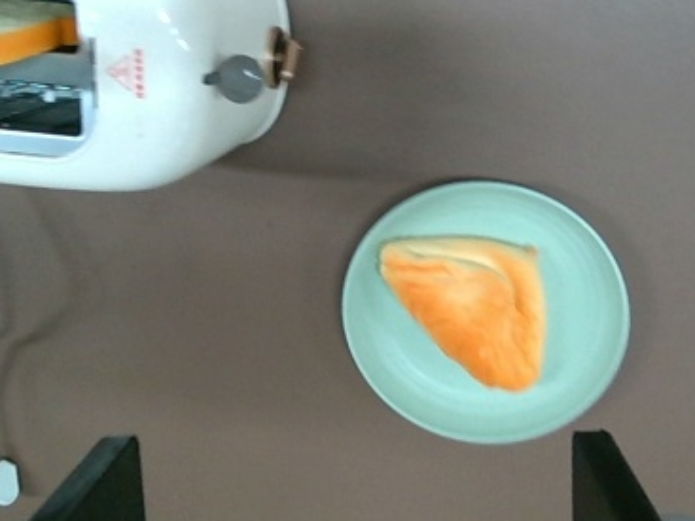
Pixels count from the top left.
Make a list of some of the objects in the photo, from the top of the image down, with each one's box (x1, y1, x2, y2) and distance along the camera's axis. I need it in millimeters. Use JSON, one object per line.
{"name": "light green plate", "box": [343, 180, 629, 443], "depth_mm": 508}
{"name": "orange bread slice", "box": [381, 237, 547, 392], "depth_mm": 481}

